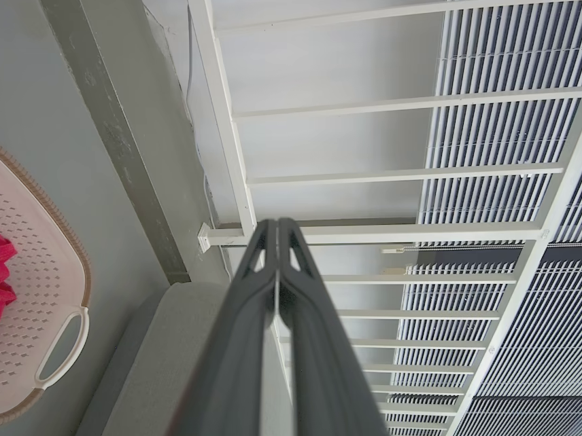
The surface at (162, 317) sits 672 millimetres from the camera.
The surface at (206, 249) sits 1061 millimetres from the camera.
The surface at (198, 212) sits 1016 millimetres from the camera.
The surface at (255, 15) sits 831 millimetres from the camera.
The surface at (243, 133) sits 1056 millimetres from the camera.
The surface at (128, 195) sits 760 millimetres from the camera.
